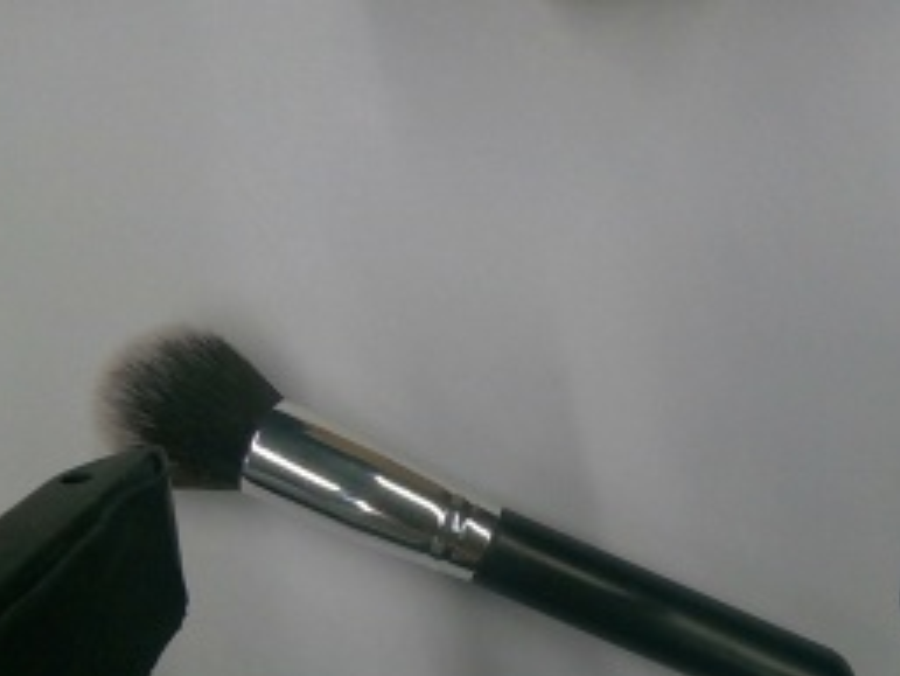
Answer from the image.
The estimated width of the silver ferrule near (309, 467) is 1.5cm.
Physically, the silver ferrule near (309, 467) is about 5.1cm in length.
The real-world distance between the silver ferrule near (309, 467) and the makeup brush near (190, 401) is approximately 2.7cm.
The silver ferrule near (309, 467) has a depth from the camera of 15.2cm.
